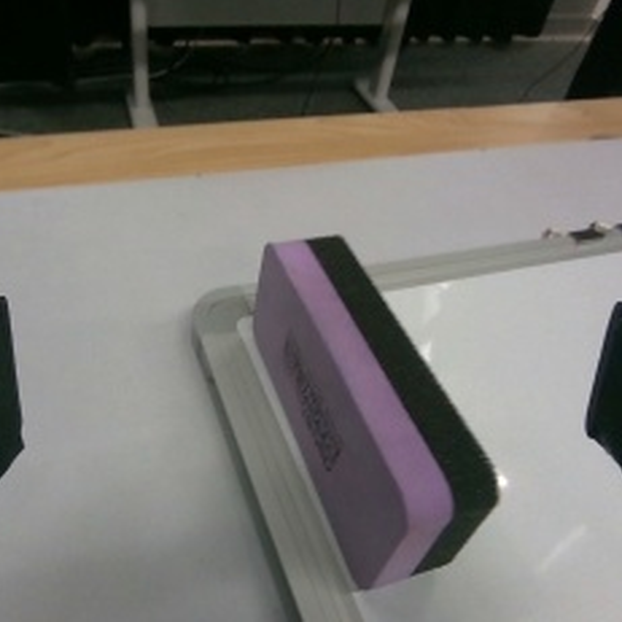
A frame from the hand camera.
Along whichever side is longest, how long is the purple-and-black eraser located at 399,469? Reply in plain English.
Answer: It's 0.106 m long.
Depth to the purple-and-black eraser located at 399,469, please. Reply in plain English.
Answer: 0.143 m or so.
